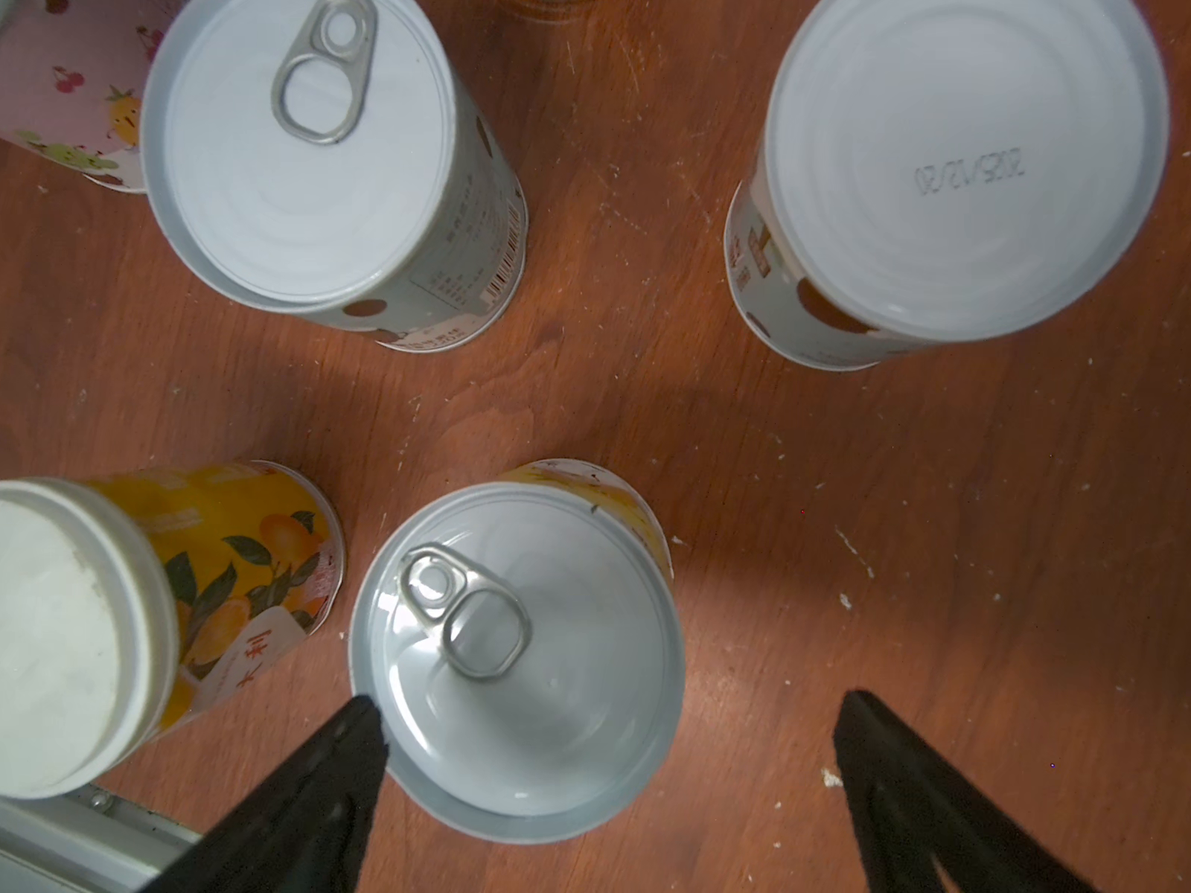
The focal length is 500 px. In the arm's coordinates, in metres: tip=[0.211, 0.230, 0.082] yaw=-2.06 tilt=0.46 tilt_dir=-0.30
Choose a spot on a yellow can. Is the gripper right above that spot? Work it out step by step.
Yellow can: at (520, 656)
Where the gripper would land: (608, 682)
Error right in the picture ≈ -0.019 m
Error up in the picture ≈ 0.004 m
Picture right, in the arm's axes = (cos(yaw), sin(yaw)) = (cos(-2.06), sin(-2.06)) = (-0.470, -0.883)
Picture up, in the arm's axes = (-sin(yaw), cos(yaw)) = (0.883, -0.470)
Move = error right × picture right + error up × picture up = -0.019 × (-0.470, -0.883) + 0.004 × (0.883, -0.470) = (0.012, 0.015) m
New position = tip + move = (0.211, 0.230) + (0.012, 0.015) = (0.223, 0.245) m
Distance to move = √(0.012² + 0.015²) = 0.019 m
Lined up (within 0.02 m)? 0.019 < 0.02, so yes
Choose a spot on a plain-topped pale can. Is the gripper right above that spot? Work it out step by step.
Plain-topped pale can: at (959, 169)
Where the gripper would land: (608, 682)
Error right in the picture ≈ 0.072 m
Error up in the picture ≈ 0.101 m
Picture right, in the arm's axes = (cos(yaw), sin(yaw)) = (cos(-2.06), sin(-2.06)) = (-0.470, -0.883)
Picture up, in the arm's axes = (-sin(yaw), cos(yaw)) = (0.883, -0.470)
Move = error right × picture right + error up × picture up = 0.072 × (-0.470, -0.883) + 0.101 × (0.883, -0.470) = (0.055, -0.111) m
New position = tip + move = (0.211, 0.230) + (0.055, -0.111) = (0.266, 0.119) m
Distance to move = √(0.055² + (-0.111)²) = 0.124 m
Lined up (within 0.02 m)? 0.124 ≥ 0.02, so no
